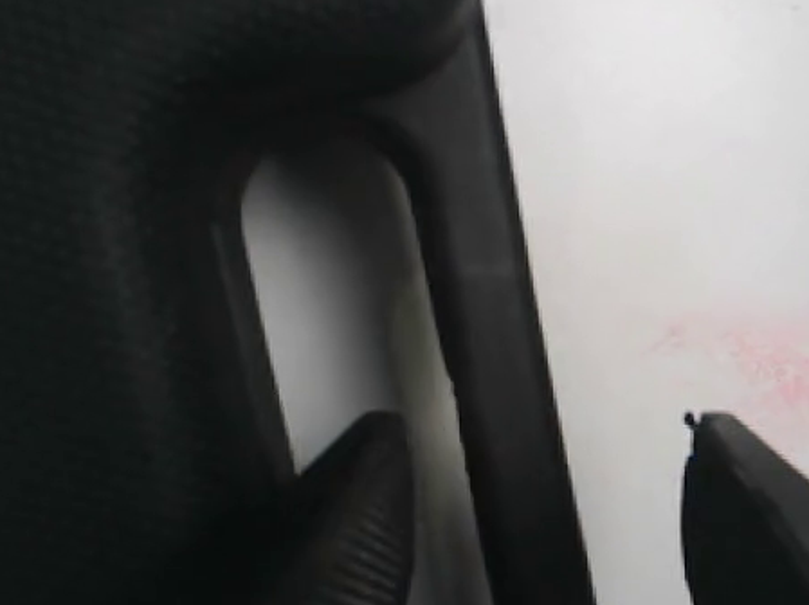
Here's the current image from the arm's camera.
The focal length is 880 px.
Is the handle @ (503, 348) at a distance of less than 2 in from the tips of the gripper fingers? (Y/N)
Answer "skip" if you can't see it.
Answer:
Y
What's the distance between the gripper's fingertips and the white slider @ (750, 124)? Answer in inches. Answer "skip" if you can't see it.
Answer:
skip
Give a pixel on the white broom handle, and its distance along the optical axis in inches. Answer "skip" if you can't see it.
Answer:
skip
